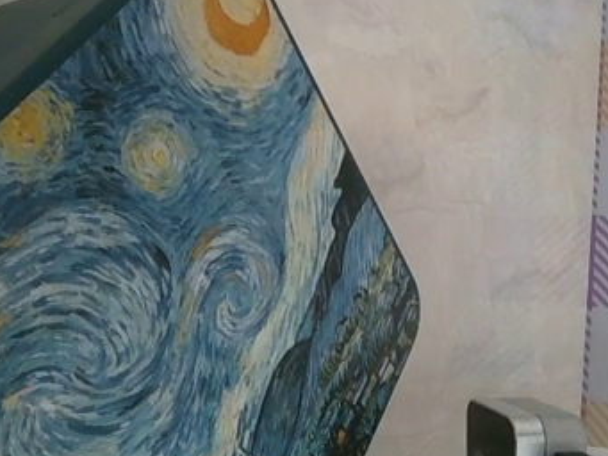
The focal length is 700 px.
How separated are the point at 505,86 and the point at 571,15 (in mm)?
158

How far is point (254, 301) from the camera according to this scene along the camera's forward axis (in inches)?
5.78

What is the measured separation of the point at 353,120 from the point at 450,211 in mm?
105

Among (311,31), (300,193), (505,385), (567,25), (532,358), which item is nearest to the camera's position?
(300,193)

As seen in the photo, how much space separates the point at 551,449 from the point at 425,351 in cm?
16.7

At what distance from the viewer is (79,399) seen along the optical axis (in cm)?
11.3

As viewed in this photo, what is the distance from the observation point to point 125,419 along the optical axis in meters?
0.121

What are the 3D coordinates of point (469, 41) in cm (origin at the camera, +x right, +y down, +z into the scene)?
(9.6, -10.8, 40.7)

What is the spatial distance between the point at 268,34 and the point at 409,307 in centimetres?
8.9

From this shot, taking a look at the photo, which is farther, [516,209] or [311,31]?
[516,209]

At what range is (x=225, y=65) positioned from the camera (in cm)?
13.9

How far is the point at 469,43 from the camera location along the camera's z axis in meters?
0.407

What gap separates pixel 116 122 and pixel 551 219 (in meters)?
0.465

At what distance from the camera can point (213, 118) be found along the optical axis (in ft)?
0.448

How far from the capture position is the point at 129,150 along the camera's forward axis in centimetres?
12.1

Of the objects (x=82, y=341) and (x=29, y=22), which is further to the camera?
(x=29, y=22)

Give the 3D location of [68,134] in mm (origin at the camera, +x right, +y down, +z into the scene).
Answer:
(-37, -15, 111)

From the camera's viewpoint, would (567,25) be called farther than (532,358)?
Yes

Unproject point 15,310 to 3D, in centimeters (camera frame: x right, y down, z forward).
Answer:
(-4.3, 1.2, 10.4)

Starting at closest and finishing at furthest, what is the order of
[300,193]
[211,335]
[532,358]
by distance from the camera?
[211,335], [300,193], [532,358]

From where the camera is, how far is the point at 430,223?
37.1cm

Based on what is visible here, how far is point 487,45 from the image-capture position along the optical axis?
1.407 feet

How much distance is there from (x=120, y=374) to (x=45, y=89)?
49 millimetres
